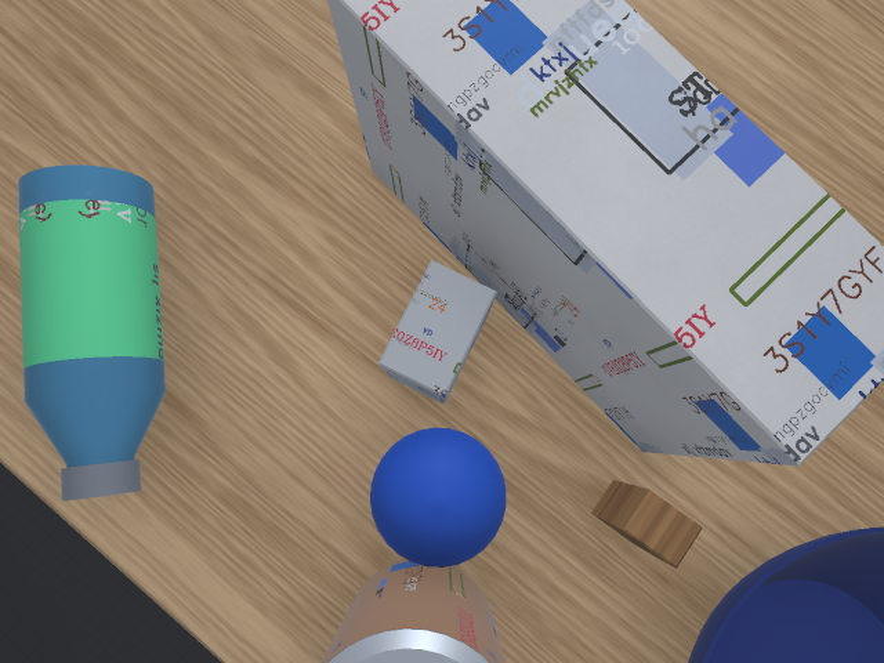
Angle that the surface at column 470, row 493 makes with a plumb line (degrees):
63
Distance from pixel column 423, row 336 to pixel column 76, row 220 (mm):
150
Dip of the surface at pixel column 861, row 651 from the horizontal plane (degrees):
0
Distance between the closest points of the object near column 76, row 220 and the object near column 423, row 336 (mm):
97
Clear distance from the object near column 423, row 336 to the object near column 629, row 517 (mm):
83
